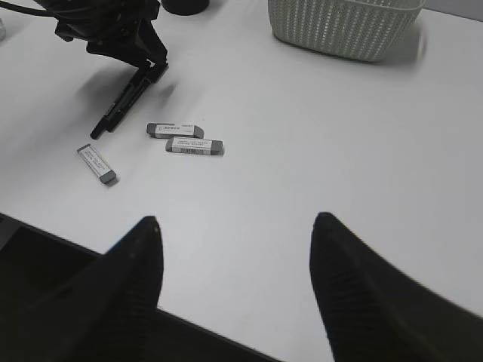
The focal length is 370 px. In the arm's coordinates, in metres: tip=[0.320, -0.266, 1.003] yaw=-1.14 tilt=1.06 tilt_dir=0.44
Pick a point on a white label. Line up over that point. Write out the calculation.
White label: pixel (193, 146)
Going straight down, the gripper lands at: (243, 360)
Offset right in the picture: about -0.049 m
Offset up in the picture: about 0.207 m
Picture right, in the arm's axes = (cos(yaw), sin(yaw)) = (cos(-1.14), sin(-1.14)) = (0.418, -0.909)
Picture up, in the arm's axes = (-sin(yaw), cos(yaw)) = (0.909, 0.418)
Move = offset right * picture right + offset up * picture up = -0.049 * (0.418, -0.909) + 0.207 * (0.909, 0.418) = (0.168, 0.131) m
New position = tip + move = (0.320, -0.266) + (0.168, 0.131) = (0.488, -0.135) m
Length of the move = sqrt(0.168^2 + 0.131^2) = 0.213 m
Lined up before moving (within 0.02 m)? 0.213 >= 0.02, so no
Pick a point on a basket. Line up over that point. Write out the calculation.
Basket: pixel (356, 29)
Going straight down, the gripper lands at: (243, 360)
Offset right in the picture: about 0.153 m
Offset up in the picture: about 0.367 m
Picture right, in the arm's axes = (cos(yaw), sin(yaw)) = (cos(-1.14), sin(-1.14)) = (0.418, -0.909)
Picture up, in the arm's axes = (-sin(yaw), cos(yaw)) = (0.909, 0.418)
Move = offset right * picture right + offset up * picture up = 0.153 * (0.418, -0.909) + 0.367 * (0.909, 0.418) = (0.398, 0.014) m
New position = tip + move = (0.320, -0.266) + (0.398, 0.014) = (0.718, -0.252) m
Length of the move = sqrt(0.398^2 + 0.014^2) = 0.398 m
Lined up before moving (within 0.02 m)? 0.398 >= 0.02, so no
